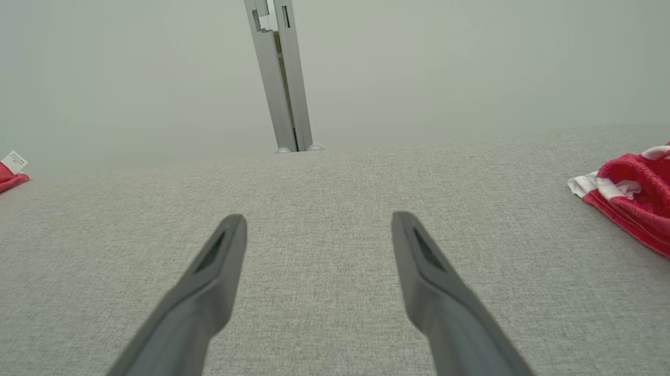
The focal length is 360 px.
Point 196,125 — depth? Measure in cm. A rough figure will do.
75 cm.
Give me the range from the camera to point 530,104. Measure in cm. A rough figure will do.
69 cm.
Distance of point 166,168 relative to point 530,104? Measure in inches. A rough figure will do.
25 in.
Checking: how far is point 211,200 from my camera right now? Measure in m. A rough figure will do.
0.35 m.
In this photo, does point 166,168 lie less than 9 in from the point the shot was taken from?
Nope.
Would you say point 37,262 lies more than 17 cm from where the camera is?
Yep.
